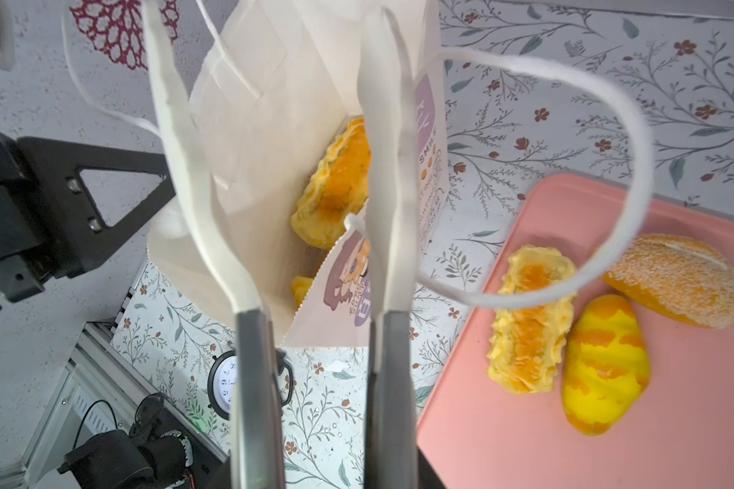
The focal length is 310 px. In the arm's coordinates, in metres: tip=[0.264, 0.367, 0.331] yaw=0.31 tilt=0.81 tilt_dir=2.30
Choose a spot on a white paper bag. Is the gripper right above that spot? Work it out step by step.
White paper bag: at (273, 100)
Spot straight below the gripper: (324, 446)
Error right in the picture ~ -0.083 m
Error up in the picture ~ 0.217 m
Picture right, in the arm's axes = (cos(yaw), sin(yaw)) = (cos(0.31), sin(0.31)) = (0.952, 0.305)
Picture up, in the arm's axes = (-sin(yaw), cos(yaw)) = (-0.305, 0.952)
Move = error right * picture right + error up * picture up = -0.083 * (0.952, 0.305) + 0.217 * (-0.305, 0.952) = (-0.145, 0.181) m
Target = tip + move = (0.264, 0.367) + (-0.145, 0.181) = (0.119, 0.548) m
Length of the move = sqrt((-0.145)**2 + 0.181**2) = 0.232 m
Lined up (within 0.02 m)? 0.232 >= 0.02, so no
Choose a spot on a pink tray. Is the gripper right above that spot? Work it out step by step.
Pink tray: at (664, 485)
Spot straight below the gripper: (324, 446)
Error right in the picture ~ 0.204 m
Error up in the picture ~ -0.084 m
Picture right, in the arm's axes = (cos(yaw), sin(yaw)) = (cos(0.31), sin(0.31)) = (0.952, 0.305)
Picture up, in the arm's axes = (-sin(yaw), cos(yaw)) = (-0.305, 0.952)
Move = error right * picture right + error up * picture up = 0.204 * (0.952, 0.305) + (-0.084) * (-0.305, 0.952) = (0.220, -0.018) m
Target = tip + move = (0.264, 0.367) + (0.220, -0.018) = (0.484, 0.349) m
Length of the move = sqrt(0.220**2 + (-0.018)**2) = 0.221 m
Lined up (within 0.02 m)? 0.221 >= 0.02, so no
